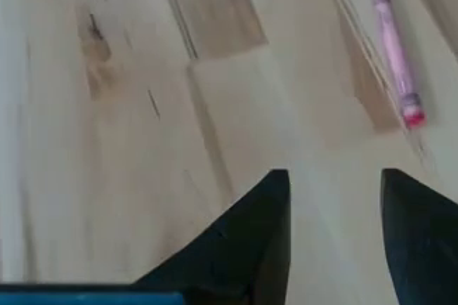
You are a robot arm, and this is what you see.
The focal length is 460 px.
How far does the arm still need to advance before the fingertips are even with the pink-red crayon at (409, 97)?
~109mm
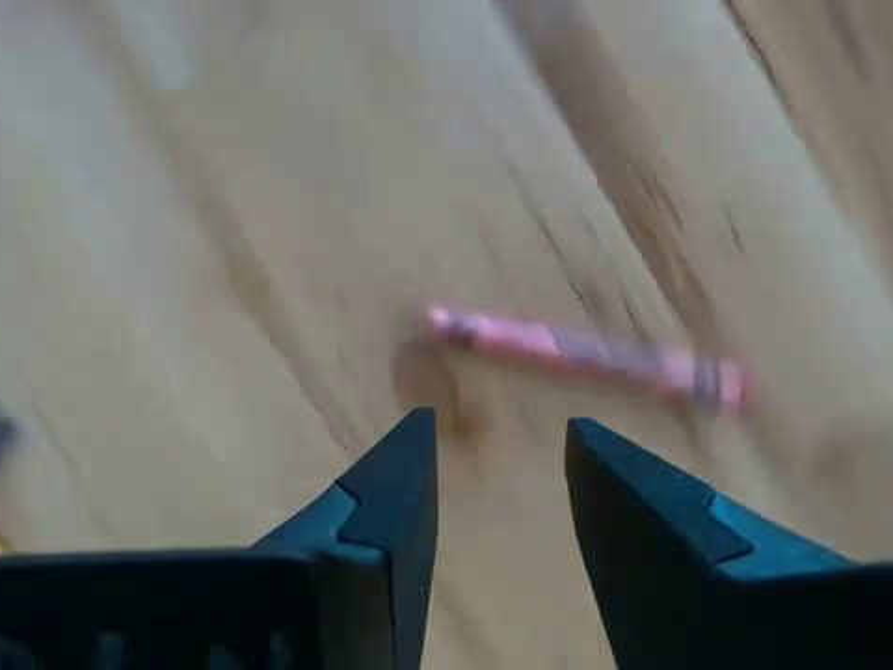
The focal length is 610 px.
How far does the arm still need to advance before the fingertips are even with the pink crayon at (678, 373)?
~43mm
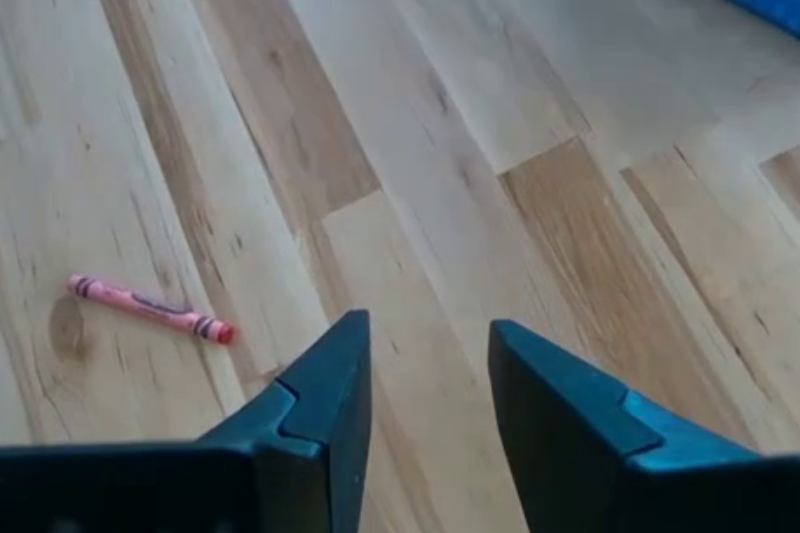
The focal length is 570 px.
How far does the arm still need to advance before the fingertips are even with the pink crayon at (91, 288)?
~127mm
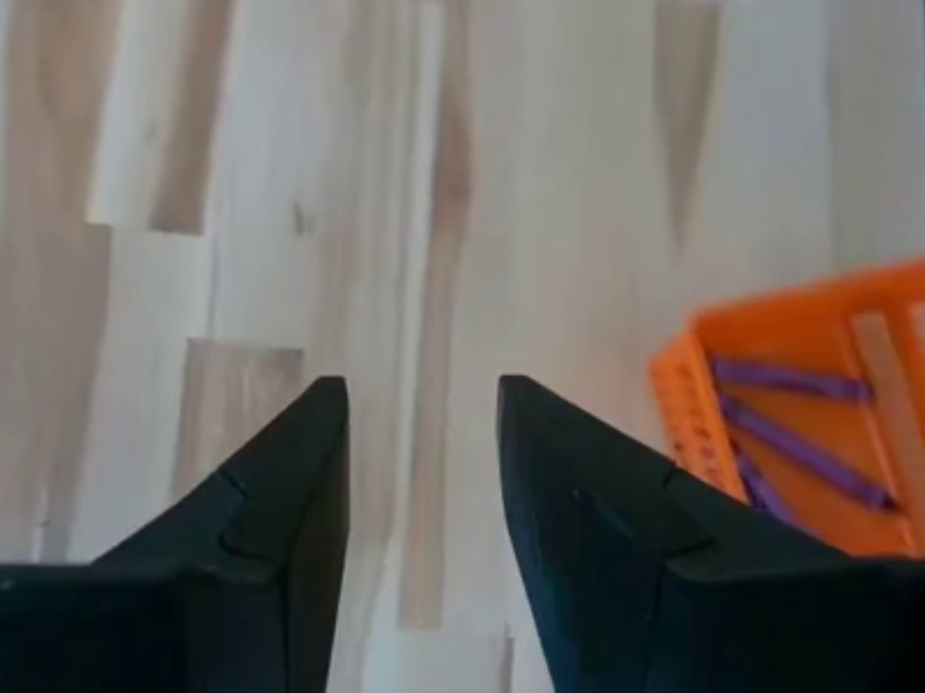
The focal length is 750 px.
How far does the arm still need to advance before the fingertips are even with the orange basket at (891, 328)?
~168mm
